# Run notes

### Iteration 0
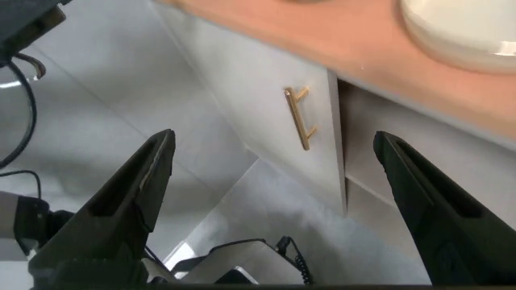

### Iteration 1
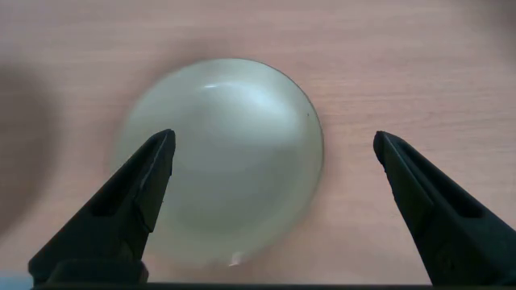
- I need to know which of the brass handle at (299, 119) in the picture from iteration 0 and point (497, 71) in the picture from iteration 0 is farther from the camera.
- The brass handle at (299, 119) in the picture from iteration 0
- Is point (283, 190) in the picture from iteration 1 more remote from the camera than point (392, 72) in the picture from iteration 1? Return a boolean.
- False
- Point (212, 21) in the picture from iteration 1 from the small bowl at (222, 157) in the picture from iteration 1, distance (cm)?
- 17.7 centimeters
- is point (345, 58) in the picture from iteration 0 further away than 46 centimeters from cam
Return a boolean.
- False
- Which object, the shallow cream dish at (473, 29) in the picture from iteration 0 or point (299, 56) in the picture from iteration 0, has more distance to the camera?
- Point (299, 56) in the picture from iteration 0
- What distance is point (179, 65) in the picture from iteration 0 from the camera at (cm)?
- 62.6 centimeters
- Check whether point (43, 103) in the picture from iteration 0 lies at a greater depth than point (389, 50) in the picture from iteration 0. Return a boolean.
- True
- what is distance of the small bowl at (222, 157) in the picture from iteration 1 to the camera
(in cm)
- 22.3 centimeters
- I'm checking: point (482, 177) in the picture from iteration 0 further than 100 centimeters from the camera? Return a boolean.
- False
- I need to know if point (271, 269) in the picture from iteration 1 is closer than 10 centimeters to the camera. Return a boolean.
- False
